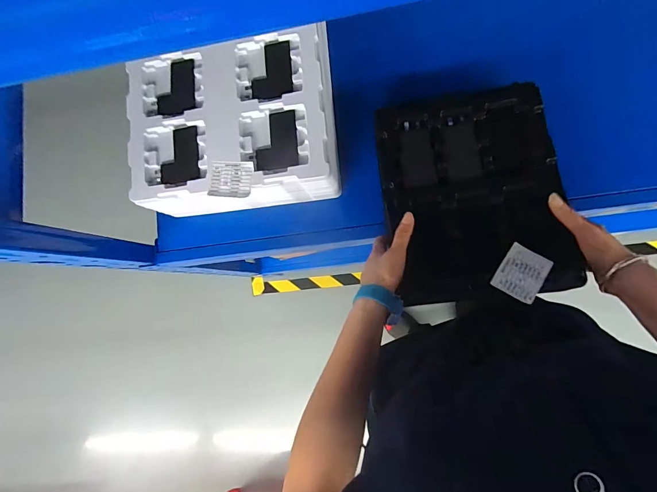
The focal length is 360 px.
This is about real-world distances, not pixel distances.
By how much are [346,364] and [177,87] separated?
438 millimetres

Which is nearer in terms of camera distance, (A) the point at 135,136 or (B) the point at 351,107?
(A) the point at 135,136

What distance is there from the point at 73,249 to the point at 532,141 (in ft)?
1.968

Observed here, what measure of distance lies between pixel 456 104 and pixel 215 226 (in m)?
0.457

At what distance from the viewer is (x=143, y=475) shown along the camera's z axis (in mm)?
1757

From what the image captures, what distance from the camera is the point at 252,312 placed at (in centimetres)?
240.2

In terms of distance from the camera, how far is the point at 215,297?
235.5cm

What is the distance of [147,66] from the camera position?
1.682ft

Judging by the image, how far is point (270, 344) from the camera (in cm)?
233.2

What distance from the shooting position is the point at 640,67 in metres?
0.625

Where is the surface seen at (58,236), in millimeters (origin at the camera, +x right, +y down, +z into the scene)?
(-325, -11, 431)

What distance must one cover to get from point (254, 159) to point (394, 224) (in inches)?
8.04

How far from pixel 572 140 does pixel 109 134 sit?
2.892 ft

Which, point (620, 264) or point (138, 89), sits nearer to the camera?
point (620, 264)

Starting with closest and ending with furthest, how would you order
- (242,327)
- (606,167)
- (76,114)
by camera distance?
(76,114), (606,167), (242,327)

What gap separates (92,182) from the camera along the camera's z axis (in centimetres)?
49.7

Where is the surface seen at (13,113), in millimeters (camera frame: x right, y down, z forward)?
(-355, -150, 404)

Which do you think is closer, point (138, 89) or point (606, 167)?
point (138, 89)

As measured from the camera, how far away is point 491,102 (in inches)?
18.96

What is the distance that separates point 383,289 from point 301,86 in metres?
0.284

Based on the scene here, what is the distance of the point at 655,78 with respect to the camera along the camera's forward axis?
0.614 metres

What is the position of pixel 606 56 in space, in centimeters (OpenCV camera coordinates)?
(51.4, -35.1, 66.4)

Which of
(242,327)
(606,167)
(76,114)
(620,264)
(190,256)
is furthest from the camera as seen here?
(242,327)
